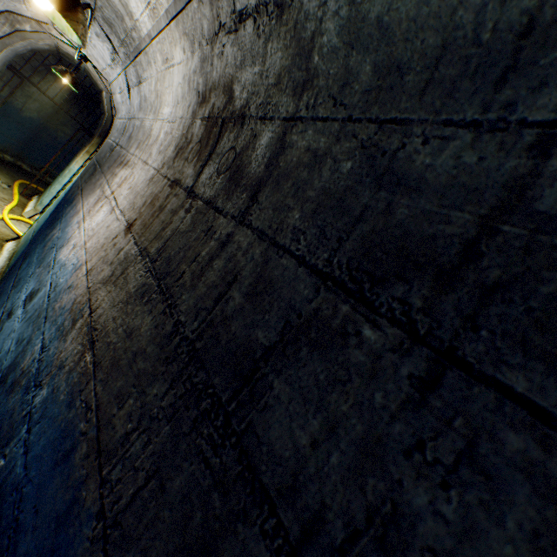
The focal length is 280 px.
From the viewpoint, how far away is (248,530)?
409mm

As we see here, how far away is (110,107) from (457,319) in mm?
7132

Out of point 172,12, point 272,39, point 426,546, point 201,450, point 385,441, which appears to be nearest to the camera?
point 426,546

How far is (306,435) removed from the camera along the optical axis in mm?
428

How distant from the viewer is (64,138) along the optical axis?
880 centimetres

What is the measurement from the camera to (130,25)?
2178 mm

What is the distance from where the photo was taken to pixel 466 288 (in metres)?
0.37

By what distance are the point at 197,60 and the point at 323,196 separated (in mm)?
1297

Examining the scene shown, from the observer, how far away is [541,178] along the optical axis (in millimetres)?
352

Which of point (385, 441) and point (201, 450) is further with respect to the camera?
point (201, 450)

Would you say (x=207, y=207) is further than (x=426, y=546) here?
Yes

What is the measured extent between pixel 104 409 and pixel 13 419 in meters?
0.65

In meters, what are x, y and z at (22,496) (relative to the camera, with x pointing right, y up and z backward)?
(-0.72, -0.61, -0.78)

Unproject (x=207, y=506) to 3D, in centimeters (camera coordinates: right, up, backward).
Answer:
(-12, -38, -46)

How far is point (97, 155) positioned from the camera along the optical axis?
414 centimetres

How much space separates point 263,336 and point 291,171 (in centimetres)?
44

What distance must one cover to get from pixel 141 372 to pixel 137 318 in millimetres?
228

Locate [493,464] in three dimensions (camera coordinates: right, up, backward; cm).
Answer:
(23, -20, -30)

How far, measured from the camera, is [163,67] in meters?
1.93

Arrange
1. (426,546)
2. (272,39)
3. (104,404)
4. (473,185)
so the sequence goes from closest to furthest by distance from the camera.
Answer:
(426,546), (473,185), (104,404), (272,39)

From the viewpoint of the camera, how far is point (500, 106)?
0.40 m

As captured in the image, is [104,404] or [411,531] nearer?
[411,531]

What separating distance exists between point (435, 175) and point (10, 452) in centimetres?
149
